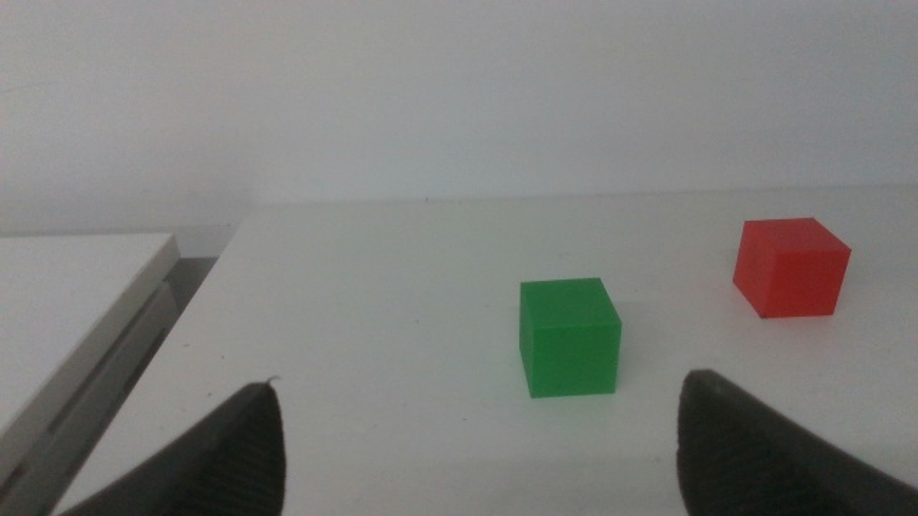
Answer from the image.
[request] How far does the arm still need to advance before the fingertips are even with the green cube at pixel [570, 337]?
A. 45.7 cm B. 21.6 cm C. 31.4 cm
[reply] B
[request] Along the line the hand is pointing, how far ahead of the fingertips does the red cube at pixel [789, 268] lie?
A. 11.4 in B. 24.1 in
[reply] A
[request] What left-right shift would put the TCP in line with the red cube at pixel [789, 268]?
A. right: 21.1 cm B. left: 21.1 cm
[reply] A
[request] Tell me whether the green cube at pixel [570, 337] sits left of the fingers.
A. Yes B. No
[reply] B
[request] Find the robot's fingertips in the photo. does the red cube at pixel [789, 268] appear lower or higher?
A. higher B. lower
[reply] A
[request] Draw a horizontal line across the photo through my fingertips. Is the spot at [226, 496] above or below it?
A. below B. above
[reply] A
